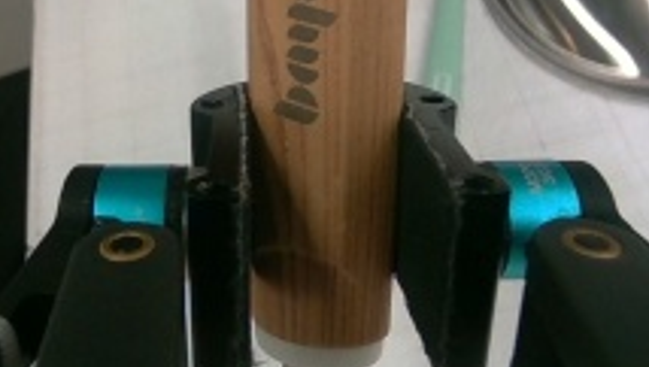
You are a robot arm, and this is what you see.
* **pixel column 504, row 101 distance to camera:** 28 cm
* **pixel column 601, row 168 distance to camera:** 26 cm
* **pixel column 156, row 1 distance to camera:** 32 cm
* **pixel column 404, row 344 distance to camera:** 25 cm
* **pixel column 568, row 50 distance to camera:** 28 cm
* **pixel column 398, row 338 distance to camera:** 25 cm
